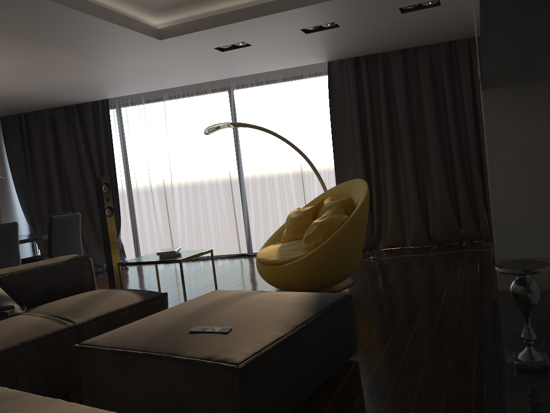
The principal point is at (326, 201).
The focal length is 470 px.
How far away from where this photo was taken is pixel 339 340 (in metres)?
2.53

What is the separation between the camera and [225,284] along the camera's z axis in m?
5.22

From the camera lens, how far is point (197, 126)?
6.99 m

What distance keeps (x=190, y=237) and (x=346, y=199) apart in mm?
3544

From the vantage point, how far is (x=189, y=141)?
23.1 ft

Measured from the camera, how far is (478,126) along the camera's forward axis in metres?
5.85

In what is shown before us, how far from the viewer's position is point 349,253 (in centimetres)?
408

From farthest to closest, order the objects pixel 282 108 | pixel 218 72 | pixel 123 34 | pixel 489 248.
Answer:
1. pixel 282 108
2. pixel 218 72
3. pixel 489 248
4. pixel 123 34

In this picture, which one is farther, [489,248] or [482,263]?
[489,248]

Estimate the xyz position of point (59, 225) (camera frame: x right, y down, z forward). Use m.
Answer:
(-2.66, 0.24, 4.70)

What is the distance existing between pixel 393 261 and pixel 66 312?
352 centimetres

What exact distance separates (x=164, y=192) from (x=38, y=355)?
4913 mm

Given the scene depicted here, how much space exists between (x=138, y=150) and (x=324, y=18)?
13.9 ft

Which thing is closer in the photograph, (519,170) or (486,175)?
(519,170)

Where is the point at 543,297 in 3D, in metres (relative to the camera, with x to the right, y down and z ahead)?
(1.62, 0.71, 3.53)

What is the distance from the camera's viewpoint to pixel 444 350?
273 centimetres

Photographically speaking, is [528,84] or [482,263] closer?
[528,84]

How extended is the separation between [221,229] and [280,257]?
10.1 ft

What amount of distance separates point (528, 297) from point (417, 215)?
13.1ft

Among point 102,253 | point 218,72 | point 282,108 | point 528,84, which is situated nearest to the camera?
point 528,84

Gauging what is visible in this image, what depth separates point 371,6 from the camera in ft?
13.6

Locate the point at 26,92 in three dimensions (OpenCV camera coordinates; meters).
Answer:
(-3.74, -1.36, 5.89)

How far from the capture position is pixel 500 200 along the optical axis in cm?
268
